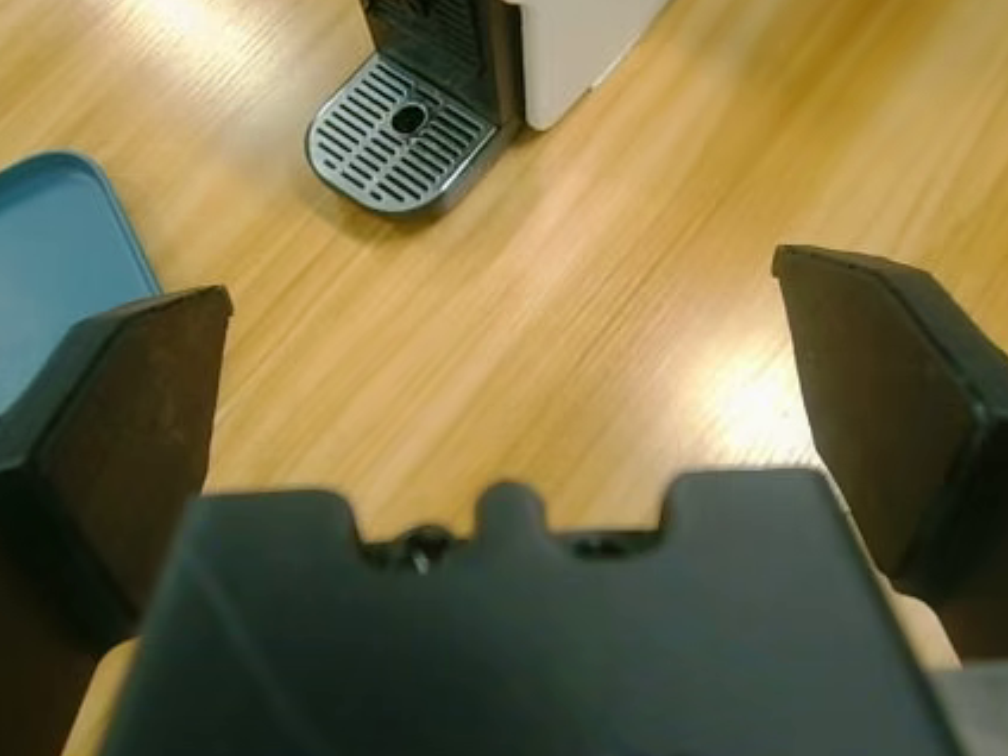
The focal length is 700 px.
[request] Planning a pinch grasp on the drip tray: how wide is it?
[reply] Around 0.087 meters
